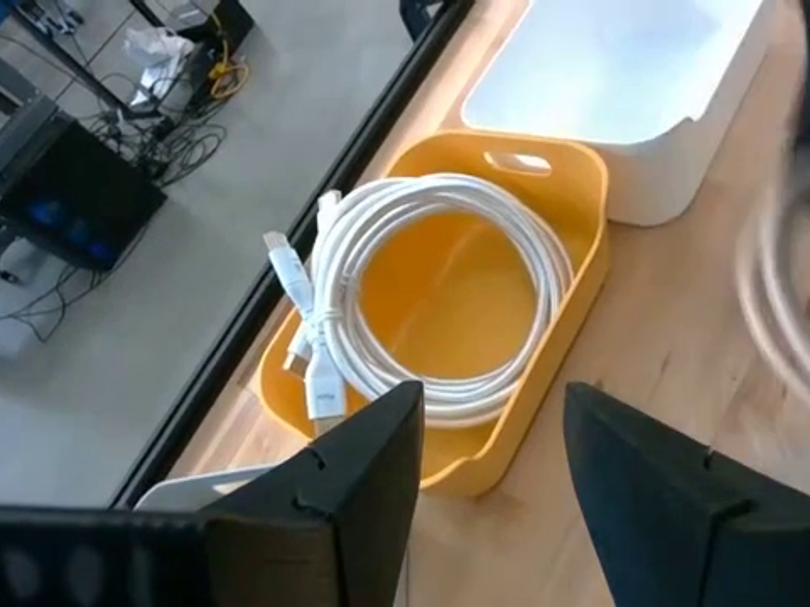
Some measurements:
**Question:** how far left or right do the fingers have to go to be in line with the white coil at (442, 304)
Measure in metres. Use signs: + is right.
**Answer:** -0.002

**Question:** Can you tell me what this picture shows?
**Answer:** A dark two-fingered gripper is over a wooden table, where a coiled white cable sits in a yellow-orange bin, with a gray floor and some equipment in the background.

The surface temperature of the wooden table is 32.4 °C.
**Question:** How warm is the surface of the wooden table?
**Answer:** The wooden table's surface is at 32.4 °C.

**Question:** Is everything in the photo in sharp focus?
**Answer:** No, the picture is somewhat soft, and the object at the right edge is blurry.

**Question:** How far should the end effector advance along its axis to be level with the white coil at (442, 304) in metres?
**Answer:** 0.267

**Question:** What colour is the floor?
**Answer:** Gray

